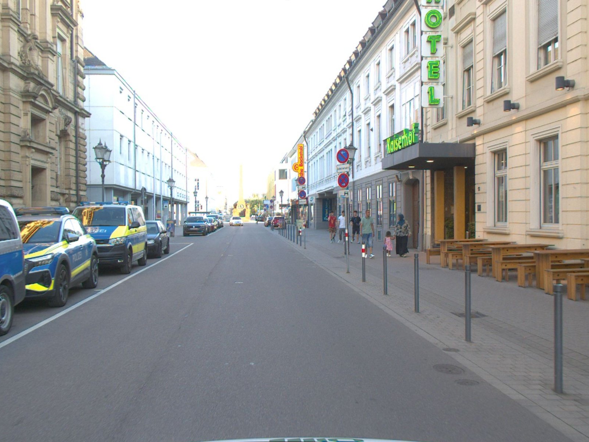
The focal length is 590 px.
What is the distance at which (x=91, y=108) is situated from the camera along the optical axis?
42690 millimetres

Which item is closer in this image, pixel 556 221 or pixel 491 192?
pixel 556 221

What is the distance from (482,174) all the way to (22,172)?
18.6m

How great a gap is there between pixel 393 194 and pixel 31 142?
17.9 meters

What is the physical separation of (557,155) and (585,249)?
3666mm

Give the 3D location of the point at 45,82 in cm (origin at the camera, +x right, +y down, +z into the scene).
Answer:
(-1134, -601, 2681)

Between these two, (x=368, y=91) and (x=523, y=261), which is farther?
(x=368, y=91)

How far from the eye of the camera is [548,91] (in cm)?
1500

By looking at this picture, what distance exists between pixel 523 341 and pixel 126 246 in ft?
37.9

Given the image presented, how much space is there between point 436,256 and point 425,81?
6.21m

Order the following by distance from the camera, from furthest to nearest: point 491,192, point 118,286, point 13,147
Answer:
1. point 13,147
2. point 491,192
3. point 118,286

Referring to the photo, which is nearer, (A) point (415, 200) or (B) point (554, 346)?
(B) point (554, 346)

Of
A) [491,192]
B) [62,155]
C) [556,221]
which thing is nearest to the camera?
[556,221]

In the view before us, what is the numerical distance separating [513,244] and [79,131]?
27.2 m

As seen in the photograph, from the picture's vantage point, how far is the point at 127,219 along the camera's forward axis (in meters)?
17.2

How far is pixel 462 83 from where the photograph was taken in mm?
21495

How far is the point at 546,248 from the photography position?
1272 cm

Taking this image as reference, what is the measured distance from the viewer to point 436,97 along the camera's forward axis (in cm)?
2228

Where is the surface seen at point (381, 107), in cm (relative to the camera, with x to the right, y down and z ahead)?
(497, -621, 3404)

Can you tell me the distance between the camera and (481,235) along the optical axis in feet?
63.6

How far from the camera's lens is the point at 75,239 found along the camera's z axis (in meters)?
11.6

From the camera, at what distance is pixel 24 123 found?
25.4 metres

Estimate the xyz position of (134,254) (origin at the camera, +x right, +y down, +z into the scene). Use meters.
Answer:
(-4.68, 0.93, 17.28)
